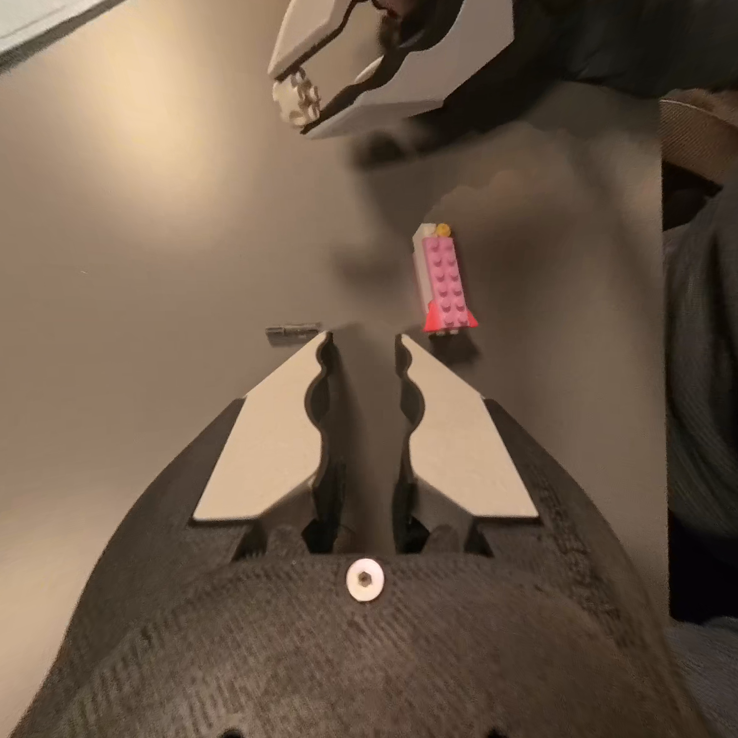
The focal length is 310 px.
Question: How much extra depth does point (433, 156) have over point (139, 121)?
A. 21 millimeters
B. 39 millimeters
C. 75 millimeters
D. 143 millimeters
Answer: B

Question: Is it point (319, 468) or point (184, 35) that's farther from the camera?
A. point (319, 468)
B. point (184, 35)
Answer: B

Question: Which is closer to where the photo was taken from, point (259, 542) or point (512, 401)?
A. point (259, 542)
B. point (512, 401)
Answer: A

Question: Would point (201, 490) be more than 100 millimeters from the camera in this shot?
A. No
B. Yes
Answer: A

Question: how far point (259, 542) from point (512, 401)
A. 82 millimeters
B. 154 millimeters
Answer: B

